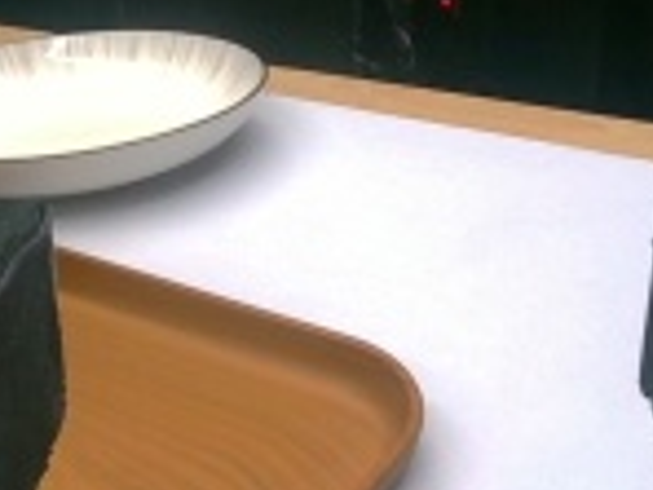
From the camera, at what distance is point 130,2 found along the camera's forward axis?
1729 mm

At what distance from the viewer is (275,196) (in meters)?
0.383

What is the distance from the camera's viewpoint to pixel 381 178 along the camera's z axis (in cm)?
39.6

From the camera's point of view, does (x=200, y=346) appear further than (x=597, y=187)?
No

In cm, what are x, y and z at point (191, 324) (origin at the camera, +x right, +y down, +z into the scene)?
(-4.1, 2.4, 28.8)

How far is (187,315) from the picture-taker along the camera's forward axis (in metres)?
0.289

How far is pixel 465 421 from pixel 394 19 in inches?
64.14

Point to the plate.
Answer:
(68, 108)

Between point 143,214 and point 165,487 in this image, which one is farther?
point 143,214

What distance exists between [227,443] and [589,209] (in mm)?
185

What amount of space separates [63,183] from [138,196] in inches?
1.37

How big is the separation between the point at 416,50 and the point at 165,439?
5.475 feet

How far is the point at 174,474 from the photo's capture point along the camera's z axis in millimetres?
234

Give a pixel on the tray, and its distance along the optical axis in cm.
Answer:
(222,421), 25.2 cm

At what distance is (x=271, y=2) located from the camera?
1717 mm

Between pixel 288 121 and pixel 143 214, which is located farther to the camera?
pixel 288 121

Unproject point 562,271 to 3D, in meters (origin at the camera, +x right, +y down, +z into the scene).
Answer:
(0.078, 0.008, 0.326)

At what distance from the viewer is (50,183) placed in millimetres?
358

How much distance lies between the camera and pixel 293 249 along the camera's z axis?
342mm
